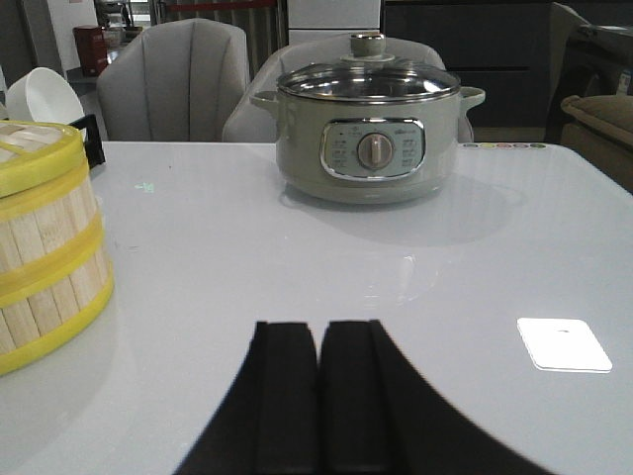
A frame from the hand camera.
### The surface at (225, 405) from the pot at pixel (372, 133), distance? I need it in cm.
Roughly 49.0 cm

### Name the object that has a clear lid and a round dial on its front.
It is an electric cooking pot.

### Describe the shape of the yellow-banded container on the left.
Round, like a drum

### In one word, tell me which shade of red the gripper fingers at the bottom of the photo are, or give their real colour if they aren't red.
Black

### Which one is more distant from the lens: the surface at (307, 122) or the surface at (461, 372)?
The surface at (307, 122)

